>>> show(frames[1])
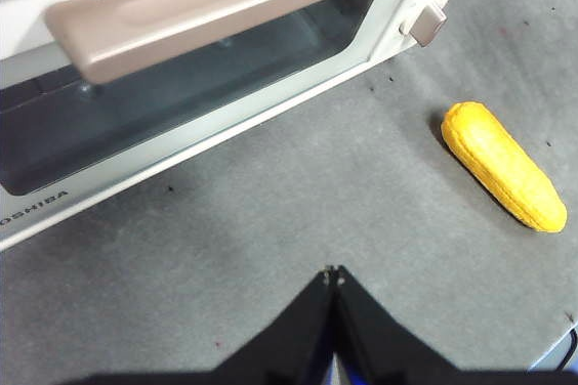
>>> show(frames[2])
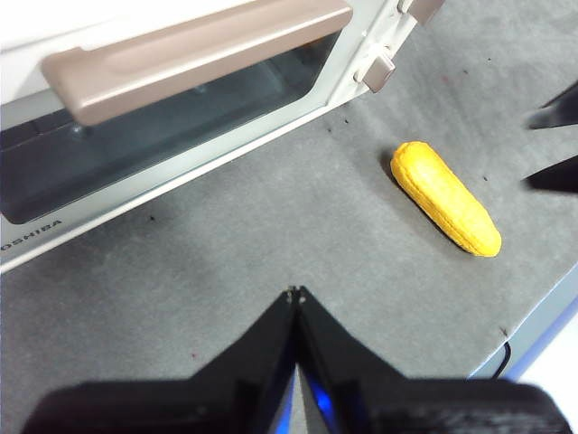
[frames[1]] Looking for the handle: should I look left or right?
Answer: Left
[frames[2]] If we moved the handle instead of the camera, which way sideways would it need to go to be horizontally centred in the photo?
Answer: Right
